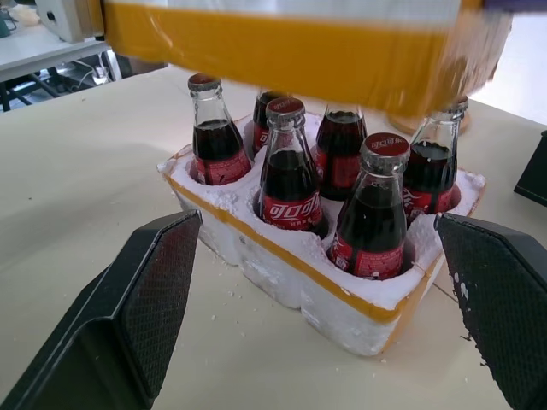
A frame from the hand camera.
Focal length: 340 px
Range to the bottles located at [291, 188]? A rough figure will do.
approximately 258 mm

How far is pixel [271, 121] from me, looking through this camera? A rough figure will do.
approximately 240 mm

How far away from the viewer does pixel [490, 352] sit? A rough figure will do.
approximately 74 mm

Roughly how far is pixel [271, 121] from the bottles located at [291, 188] in the actual scene? A rough figure will do.
approximately 52 mm

what is distance of pixel [353, 214] to the camera
A rough figure will do.
approximately 224 mm

